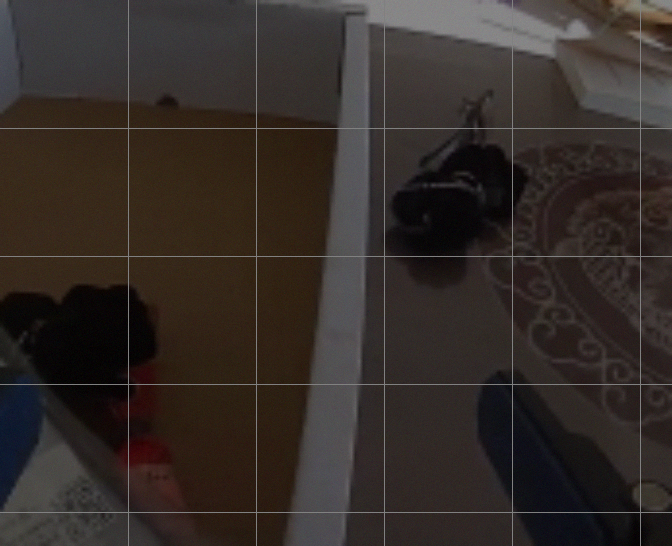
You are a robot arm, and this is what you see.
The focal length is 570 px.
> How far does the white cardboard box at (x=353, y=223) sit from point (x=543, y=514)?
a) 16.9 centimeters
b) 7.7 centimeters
a
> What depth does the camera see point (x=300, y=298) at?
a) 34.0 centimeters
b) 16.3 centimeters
a
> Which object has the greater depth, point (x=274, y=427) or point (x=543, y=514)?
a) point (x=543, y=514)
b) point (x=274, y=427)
b
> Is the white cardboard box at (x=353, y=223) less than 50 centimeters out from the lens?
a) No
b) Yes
b
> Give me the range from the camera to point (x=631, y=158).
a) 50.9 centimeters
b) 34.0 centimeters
a
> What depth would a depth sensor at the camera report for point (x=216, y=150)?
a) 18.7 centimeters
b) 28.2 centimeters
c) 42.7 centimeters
c
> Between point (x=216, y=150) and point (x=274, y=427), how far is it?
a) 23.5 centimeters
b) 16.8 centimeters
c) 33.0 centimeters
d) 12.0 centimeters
a
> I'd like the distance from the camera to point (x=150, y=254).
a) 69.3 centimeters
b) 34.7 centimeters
b
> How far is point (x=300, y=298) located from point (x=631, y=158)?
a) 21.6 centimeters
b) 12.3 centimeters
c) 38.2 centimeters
c
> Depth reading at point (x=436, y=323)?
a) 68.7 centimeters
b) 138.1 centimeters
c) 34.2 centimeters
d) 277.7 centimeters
c
